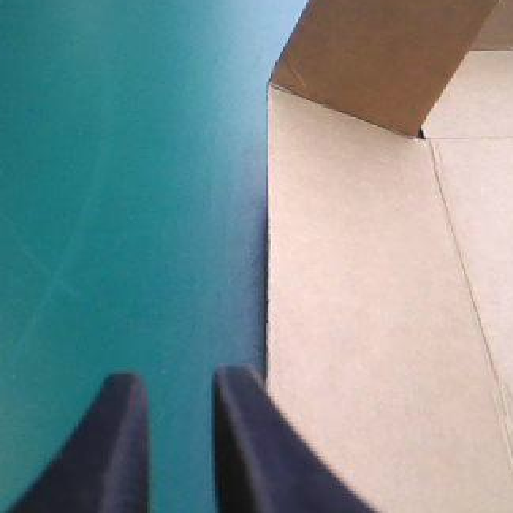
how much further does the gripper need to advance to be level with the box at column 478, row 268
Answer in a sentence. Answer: The approach-axis offset between the TCP and the box at column 478, row 268 is 0.185 m.
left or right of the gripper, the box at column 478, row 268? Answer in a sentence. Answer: To reach the box at column 478, row 268, the hand has to go right.
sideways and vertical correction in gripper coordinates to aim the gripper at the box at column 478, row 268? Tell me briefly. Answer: Go 0.123 m to the right and 0.056 m down.
